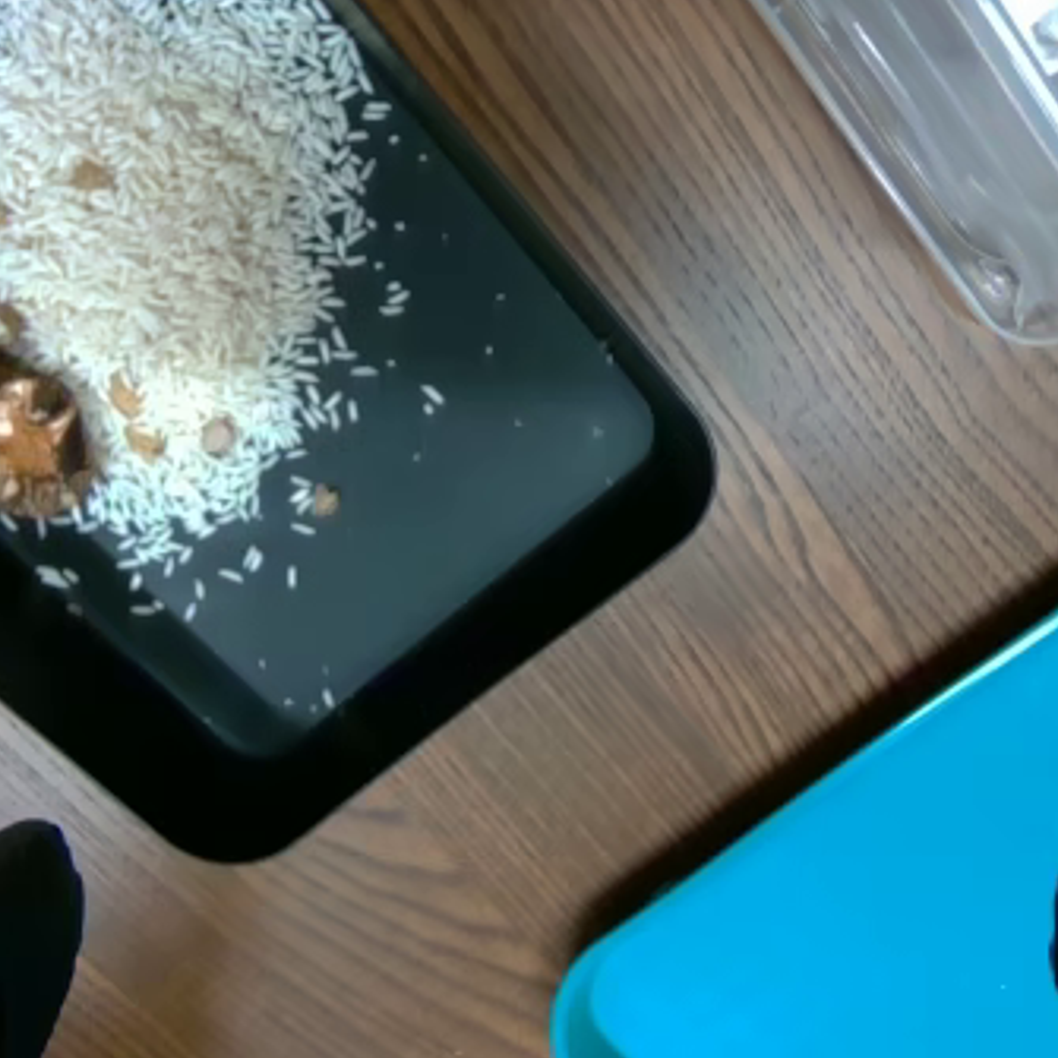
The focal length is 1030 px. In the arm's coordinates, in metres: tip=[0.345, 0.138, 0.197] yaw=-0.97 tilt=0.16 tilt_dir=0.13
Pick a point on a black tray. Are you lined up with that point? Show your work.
Black tray: pixel (522, 497)
Going straight down, the gripper lands at: (520, 415)
Error right in the image ~ 0.000 m
Error up in the image ~ -0.024 m
Image right, in the arm's axes = (cos(yaw), sin(yaw)) = (cos(-0.97), sin(-0.97)) = (0.565, -0.825)
Image up, in the arm's axes = (-sin(yaw), cos(yaw)) = (0.825, 0.565)
Move = error right * image right + error up * image up = 0.000 * (0.565, -0.825) + (-0.024) * (0.825, 0.565) = (-0.020, -0.014) m
Goal = tip + move = (0.345, 0.138) + (-0.020, -0.014) = (0.325, 0.124) m
Length of the move = sqrt((-0.020)**2 + (-0.014)**2) = 0.024 m
Lined up (within 0.02 m)? 0.024 >= 0.02, so no
